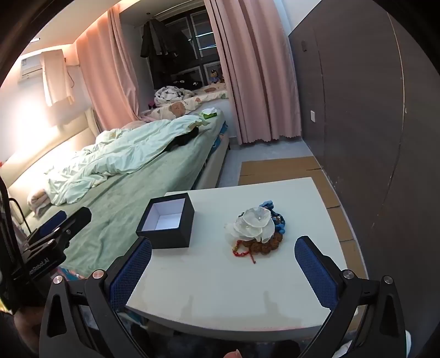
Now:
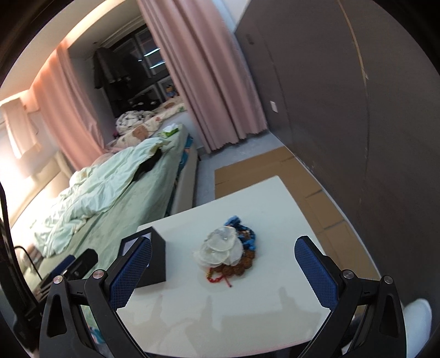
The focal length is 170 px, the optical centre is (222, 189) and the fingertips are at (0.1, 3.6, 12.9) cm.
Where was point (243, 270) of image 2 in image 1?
[270, 250]
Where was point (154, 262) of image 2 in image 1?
[183, 227]
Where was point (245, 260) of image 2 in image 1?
[273, 241]
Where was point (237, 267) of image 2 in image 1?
[266, 246]
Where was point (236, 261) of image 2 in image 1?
[266, 239]
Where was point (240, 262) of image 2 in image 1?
[269, 241]
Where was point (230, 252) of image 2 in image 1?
[263, 230]
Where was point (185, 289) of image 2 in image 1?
[208, 258]
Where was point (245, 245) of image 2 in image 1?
[276, 228]
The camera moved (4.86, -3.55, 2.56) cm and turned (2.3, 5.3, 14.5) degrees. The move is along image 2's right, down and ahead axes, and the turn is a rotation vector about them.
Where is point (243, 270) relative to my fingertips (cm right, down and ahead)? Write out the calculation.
In image 1: (270, 250)
Lens distortion: too large to triangulate
Depth ≈ 25.3 cm
Right of the camera ≈ 3.5 cm
Down from the camera ≈ 13.0 cm
From the fingertips = (right, down, depth) - fingertips = (3.5, 13.0, 25.3) - (0.1, 3.6, 12.9) = (3.4, 9.4, 12.4) cm
If I closed now, would that point be between the fingertips? no
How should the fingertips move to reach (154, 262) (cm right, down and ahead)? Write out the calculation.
In image 1: (183, 227)
Lens distortion: too large to triangulate
Depth ≈ 29.2 cm
Right of the camera ≈ -13.2 cm
Down from the camera ≈ 14.2 cm
From the fingertips = (right, down, depth) - fingertips = (-13.2, 14.2, 29.2) - (0.1, 3.6, 12.9) = (-13.3, 10.6, 16.3) cm
If I closed now, would that point be between the fingertips? no
